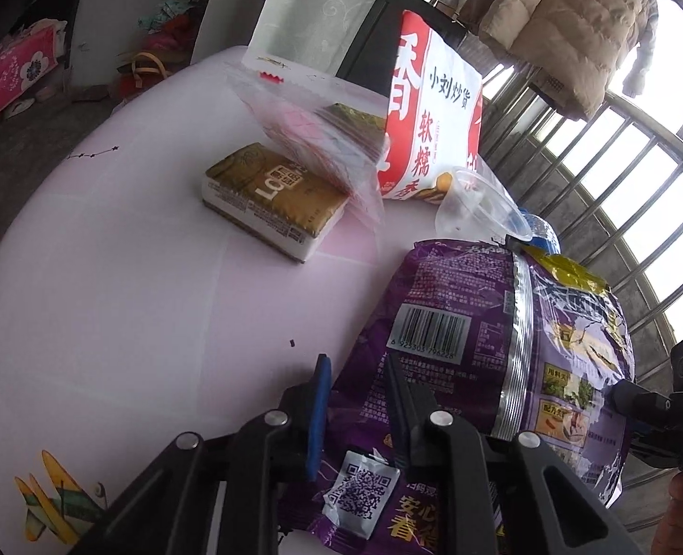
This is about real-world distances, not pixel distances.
As the crow flies, the spot at pixel <567, 352> to the spot at pixel <270, 451> is 0.127 m.
The camera's distance to the spot at pixel <270, 451> comes out to 0.061 m.
Of the two, the spot at pixel <245, 278> and the spot at pixel <310, 415>, the farther is the spot at pixel <245, 278>.
The distance from the spot at pixel <437, 345> to the spot at pixel <160, 442> is 0.115 m.
In this image, the depth of the spot at pixel <137, 388> is roughly 0.085 m.
In camera coordinates, the spot at pixel <437, 345> has a depth of 0.111 m.
In this photo, of the spot at pixel <160, 442> and the spot at pixel <567, 352>, the one closer to the camera is the spot at pixel <160, 442>.
